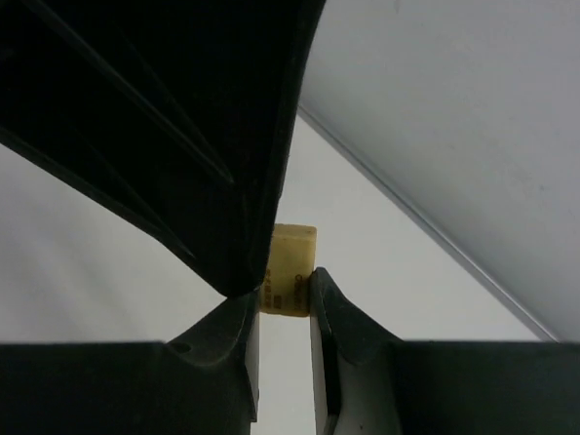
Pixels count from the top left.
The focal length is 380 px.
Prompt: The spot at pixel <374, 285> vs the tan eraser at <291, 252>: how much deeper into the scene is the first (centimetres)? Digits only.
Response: 33.9

